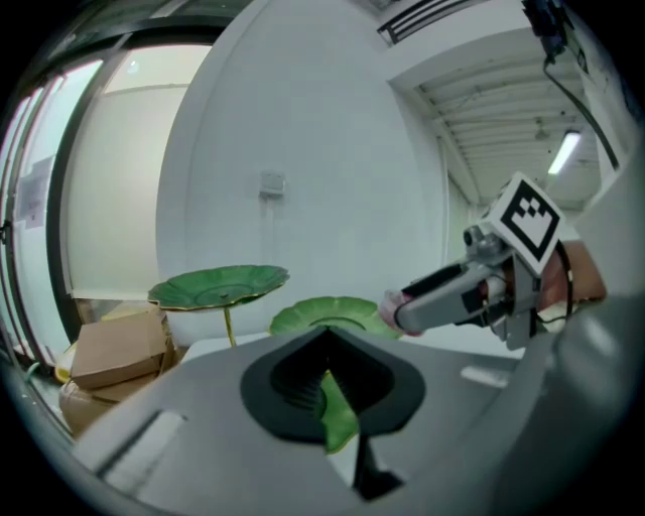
> How much distance separates the camera from the surface at (199,241)? No need to be exact.
Close to 0.4 metres.
> what is distance of the surface at (421,261) to the camera
No need to be exact.
Depth: 1.2 metres.
> For this image, determine the depth of the surface at (241,172). No need to be exact.
About 0.4 metres from the camera.
